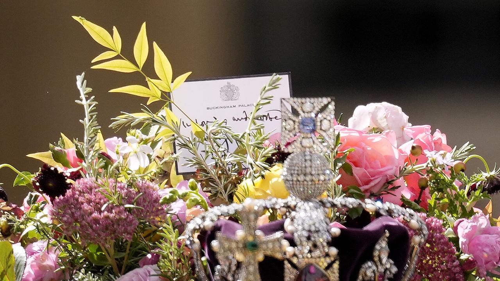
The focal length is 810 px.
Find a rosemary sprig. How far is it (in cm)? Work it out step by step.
Pixel: (88, 128)
Edge pixels: (83, 72), (93, 176)
Size in pixels = √((93 - 83)² + (176 - 72)²) = 104 px
Real size ≈ 10.3 cm
Distance = focal length · real size / size in pixels = 810 · 10.3 / 104 = 80.2 cm
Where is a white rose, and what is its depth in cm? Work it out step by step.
Pixel: (380, 119)
Edge pixels: (352, 114), (410, 125)
Size in pixels = √((410 - 352)² + (125 - 114)²) = 59 px
Real size ≈ 6.7 cm
Distance = focal length · real size / size in pixels = 810 · 6.7 / 59 = 92.0 cm
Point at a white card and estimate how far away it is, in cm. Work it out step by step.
Pixel: (227, 105)
Edge pixels: (179, 117), (291, 87)
Size in pixels = √((291 - 179)² + (117 - 87)²) = 116 px
Real size ≈ 12.8 cm
Distance = focal length · real size / size in pixels = 810 · 12.8 / 116 = 89.4 cm
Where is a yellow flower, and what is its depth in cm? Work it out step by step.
Pixel: (263, 186)
Edge pixels: (234, 195), (282, 180)
Size in pixels = √((282 - 234)² + (195 - 180)²) = 50 px
Real size ≈ 4.8 cm
Distance = focal length · real size / size in pixels = 810 · 4.8 / 50 = 77.8 cm
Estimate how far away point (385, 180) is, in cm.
82.0
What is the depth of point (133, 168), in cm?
83.9
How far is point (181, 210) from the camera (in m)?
0.779
